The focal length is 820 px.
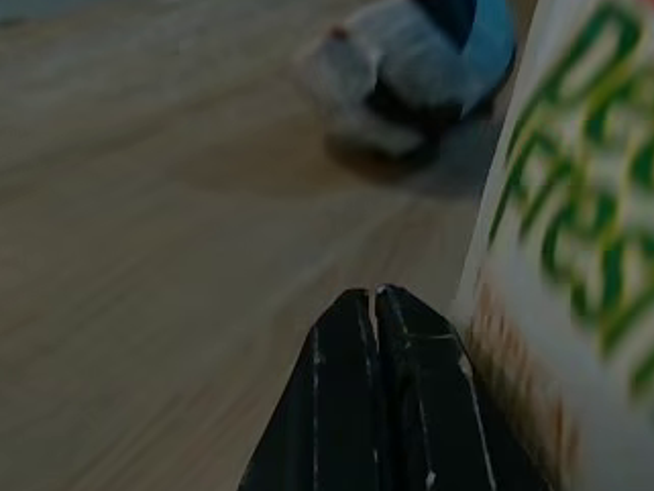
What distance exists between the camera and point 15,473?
0.236 meters

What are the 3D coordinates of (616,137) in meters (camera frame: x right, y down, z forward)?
(0.027, -0.010, 0.075)

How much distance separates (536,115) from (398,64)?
319mm

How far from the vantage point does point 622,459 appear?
0.234ft

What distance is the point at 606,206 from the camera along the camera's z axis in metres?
0.075

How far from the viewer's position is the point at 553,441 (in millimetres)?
78

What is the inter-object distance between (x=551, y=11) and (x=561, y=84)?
11mm

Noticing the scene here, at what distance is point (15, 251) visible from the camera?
34.7 centimetres

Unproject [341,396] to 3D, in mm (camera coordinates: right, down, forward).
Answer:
(1, 15, 79)

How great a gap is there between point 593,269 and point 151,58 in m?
0.538

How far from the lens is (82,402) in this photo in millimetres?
264

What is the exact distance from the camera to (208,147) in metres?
0.445

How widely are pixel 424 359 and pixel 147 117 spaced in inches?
16.71

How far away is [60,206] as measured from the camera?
1.257 ft

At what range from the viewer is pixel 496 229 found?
0.093 metres

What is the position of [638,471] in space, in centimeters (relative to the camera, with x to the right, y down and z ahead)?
(2.7, 2.0, 7.1)
